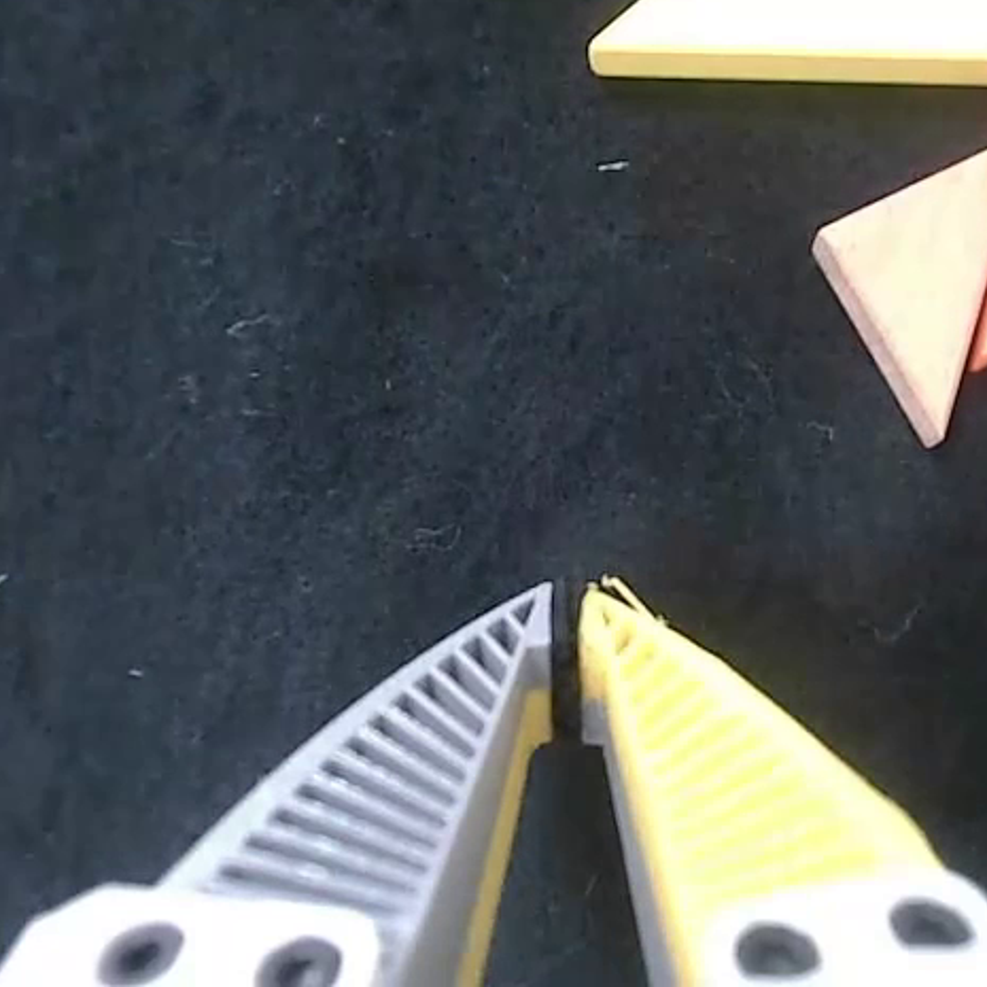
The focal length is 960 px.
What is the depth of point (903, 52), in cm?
14.9
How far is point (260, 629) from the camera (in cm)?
14.4
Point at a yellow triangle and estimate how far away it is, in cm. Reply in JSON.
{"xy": [907, 26], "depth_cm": 15.0}
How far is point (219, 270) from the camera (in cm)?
15.3
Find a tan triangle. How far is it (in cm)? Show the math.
Pixel: (907, 264)
Edges: (813, 247), (983, 294)
Apparent span = √((983 - 813)² + (294 - 247)²) = 176 px
Physical span ≈ 2.6 cm
Distance = focal length · physical span / apparent span = 960 · 2.6 / 176 = 14.2 cm
